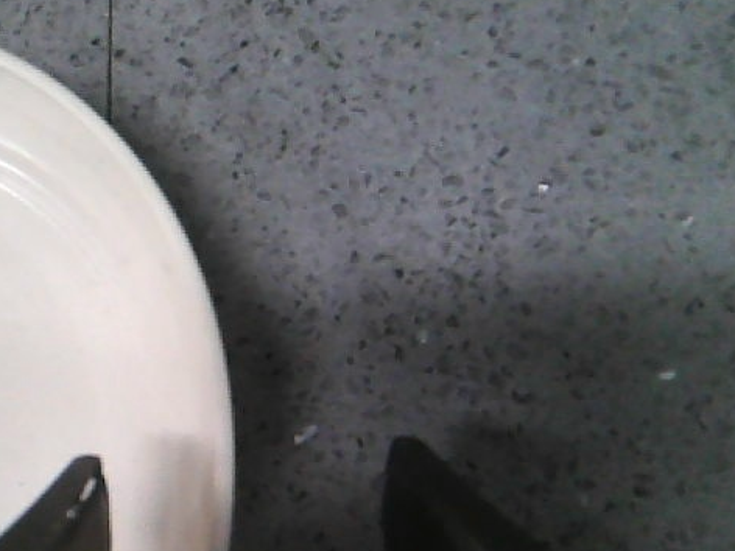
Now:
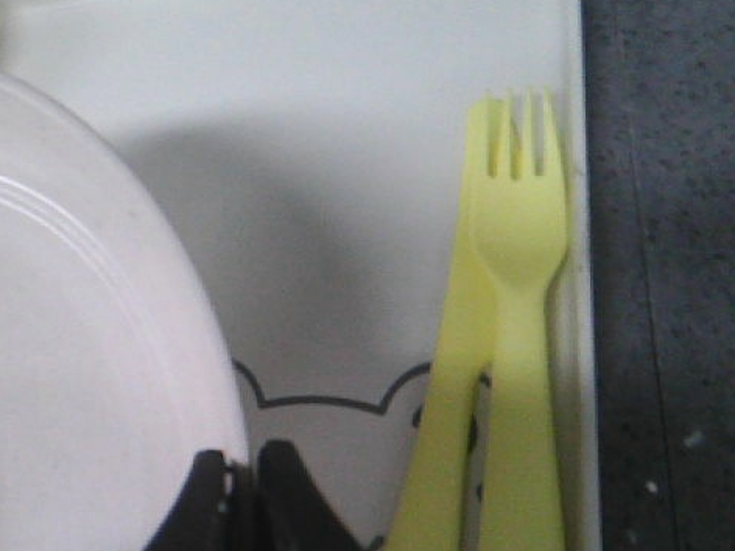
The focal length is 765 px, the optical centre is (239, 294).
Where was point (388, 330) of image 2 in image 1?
out of view
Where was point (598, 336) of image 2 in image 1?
out of view
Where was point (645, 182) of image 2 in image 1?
out of view
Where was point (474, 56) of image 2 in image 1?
out of view
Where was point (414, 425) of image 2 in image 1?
out of view
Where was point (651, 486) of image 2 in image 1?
out of view
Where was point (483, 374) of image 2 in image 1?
out of view
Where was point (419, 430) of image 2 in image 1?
out of view
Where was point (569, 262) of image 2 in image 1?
out of view
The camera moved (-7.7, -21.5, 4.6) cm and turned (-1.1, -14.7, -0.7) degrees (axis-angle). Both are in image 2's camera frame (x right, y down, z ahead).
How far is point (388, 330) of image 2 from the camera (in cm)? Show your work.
Same point in image 1: out of view, so can't triangulate
Depth by eye ~ 21.5 cm
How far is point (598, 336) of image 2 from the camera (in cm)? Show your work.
Same point in image 1: out of view, so can't triangulate
Depth by eye ~ 19.6 cm
